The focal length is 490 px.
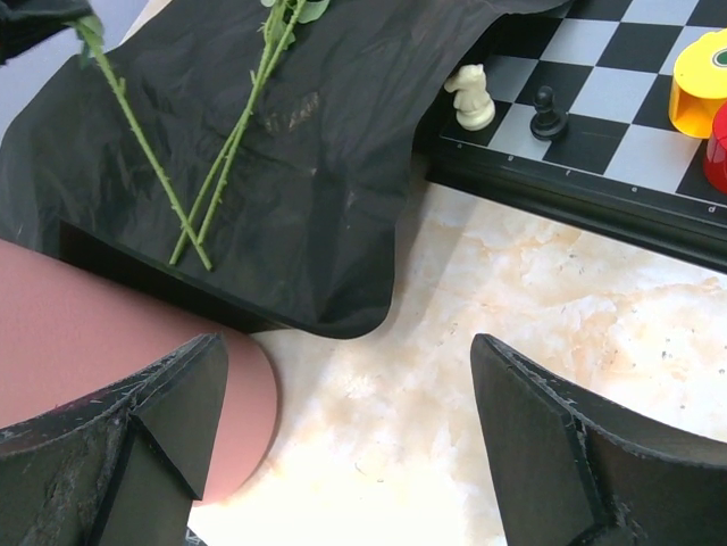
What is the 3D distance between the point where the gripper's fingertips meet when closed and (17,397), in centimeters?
14.5

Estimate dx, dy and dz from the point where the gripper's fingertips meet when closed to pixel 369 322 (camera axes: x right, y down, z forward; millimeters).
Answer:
(9, 9, 156)

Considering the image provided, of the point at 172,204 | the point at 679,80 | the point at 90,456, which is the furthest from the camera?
the point at 172,204

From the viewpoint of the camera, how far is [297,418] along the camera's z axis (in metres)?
0.332

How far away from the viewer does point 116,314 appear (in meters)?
0.243

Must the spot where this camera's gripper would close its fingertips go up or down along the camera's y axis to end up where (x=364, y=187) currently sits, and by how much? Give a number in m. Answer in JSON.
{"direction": "up", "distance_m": 0.074}

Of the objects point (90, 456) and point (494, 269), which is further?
point (494, 269)

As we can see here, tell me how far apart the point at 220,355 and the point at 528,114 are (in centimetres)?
24.8

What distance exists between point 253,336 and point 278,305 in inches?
1.19

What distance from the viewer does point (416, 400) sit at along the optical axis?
0.301 m

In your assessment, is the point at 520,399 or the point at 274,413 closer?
the point at 520,399

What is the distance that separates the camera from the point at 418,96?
0.290 meters

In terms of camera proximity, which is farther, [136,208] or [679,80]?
[136,208]

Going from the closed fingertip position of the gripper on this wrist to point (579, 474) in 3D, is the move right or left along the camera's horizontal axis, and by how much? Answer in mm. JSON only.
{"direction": "right", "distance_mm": 40}

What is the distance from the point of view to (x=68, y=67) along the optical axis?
1.834ft

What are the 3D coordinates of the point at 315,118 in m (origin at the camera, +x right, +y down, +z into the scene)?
(-0.043, -0.138, 0.442)

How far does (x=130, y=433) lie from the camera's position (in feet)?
0.277

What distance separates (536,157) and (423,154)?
76mm

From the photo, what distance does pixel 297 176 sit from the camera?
423mm

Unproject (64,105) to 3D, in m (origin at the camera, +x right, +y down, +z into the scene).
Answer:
(-0.324, -0.181, 0.524)

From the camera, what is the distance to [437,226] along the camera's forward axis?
34.5 cm

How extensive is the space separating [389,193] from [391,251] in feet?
0.112

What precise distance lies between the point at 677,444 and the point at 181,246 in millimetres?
435

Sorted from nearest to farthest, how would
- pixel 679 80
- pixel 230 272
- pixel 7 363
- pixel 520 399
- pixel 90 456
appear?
pixel 90 456 → pixel 520 399 → pixel 7 363 → pixel 679 80 → pixel 230 272

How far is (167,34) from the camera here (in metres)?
0.615

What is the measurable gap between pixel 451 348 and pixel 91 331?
0.199 metres

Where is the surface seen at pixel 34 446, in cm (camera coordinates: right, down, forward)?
(-4.5, 2.4, 6.6)
